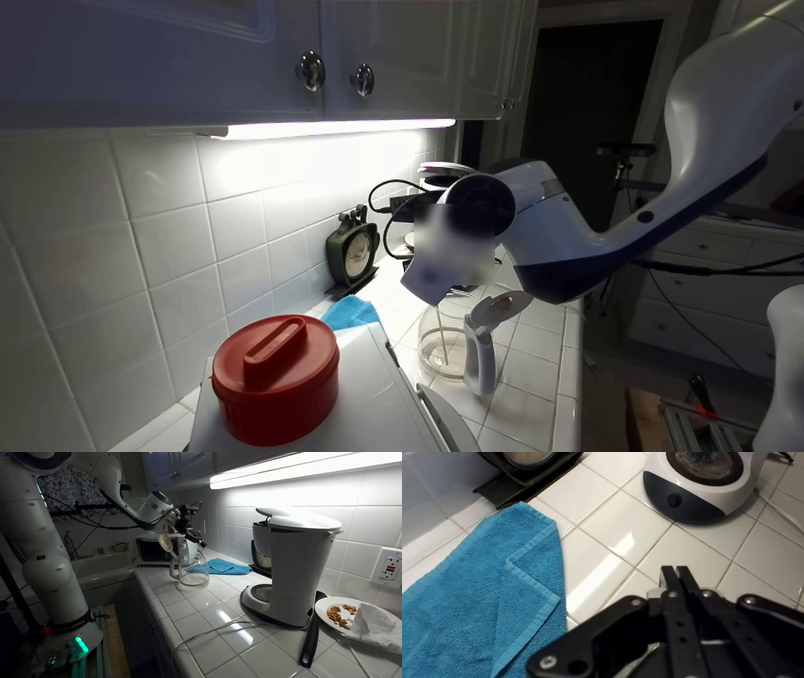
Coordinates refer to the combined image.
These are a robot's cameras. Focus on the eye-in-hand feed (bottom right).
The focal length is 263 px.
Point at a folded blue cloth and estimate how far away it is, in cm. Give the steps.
Pixel: (480, 592)
Edges: (406, 590), (565, 590)
Size in pixels = 565 − 406 = 159 px
Real size ≈ 19.3 cm
Depth = focal length × real size ÷ size in pixels = 263 × 19.3 ÷ 159 = 31.9 cm
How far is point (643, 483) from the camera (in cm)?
48.5
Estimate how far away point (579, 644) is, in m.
0.093
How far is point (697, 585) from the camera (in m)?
0.140
